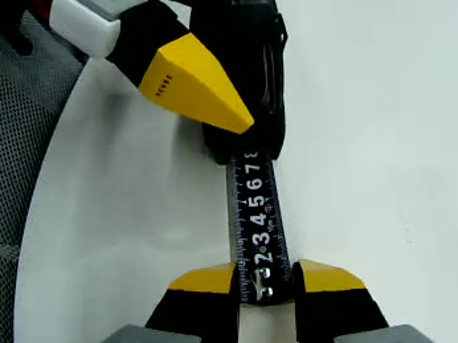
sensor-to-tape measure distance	12.1 cm
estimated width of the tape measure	2.3 cm
